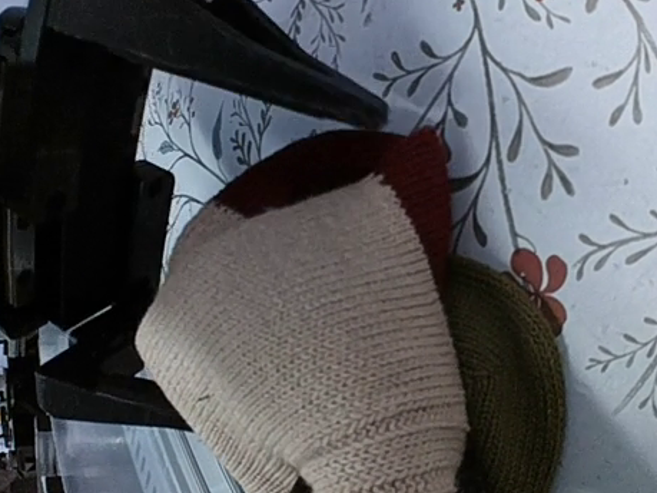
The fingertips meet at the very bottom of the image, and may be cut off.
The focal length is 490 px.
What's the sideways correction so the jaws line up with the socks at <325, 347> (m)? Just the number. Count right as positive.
-0.01
